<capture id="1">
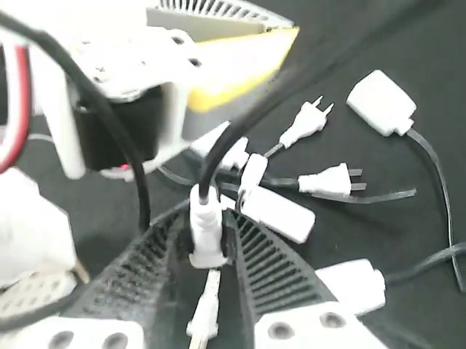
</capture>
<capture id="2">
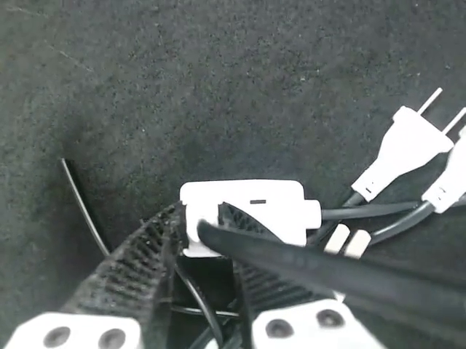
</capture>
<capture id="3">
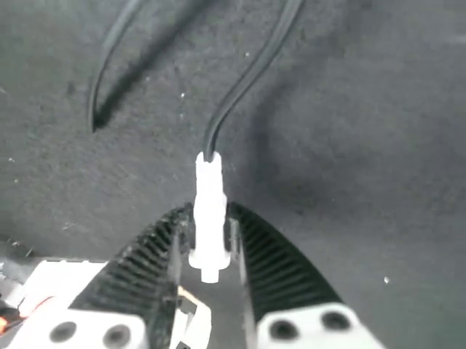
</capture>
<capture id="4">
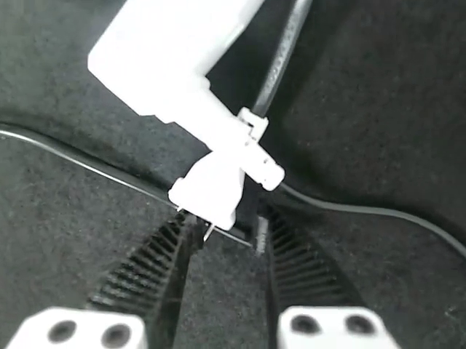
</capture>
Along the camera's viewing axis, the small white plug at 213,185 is 0.11 meters out.
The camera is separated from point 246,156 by 0.09 meters.
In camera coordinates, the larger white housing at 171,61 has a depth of 0.08 meters.
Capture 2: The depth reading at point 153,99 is 0.15 meters.
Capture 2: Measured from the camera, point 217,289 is 0.14 meters away.
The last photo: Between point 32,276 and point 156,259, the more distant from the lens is point 32,276.
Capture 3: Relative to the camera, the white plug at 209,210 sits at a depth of 0.12 meters.
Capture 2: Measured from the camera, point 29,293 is 0.15 meters away.
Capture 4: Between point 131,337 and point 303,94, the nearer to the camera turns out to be point 131,337.
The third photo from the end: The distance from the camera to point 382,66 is 0.14 meters.
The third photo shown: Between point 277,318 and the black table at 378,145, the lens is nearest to point 277,318.
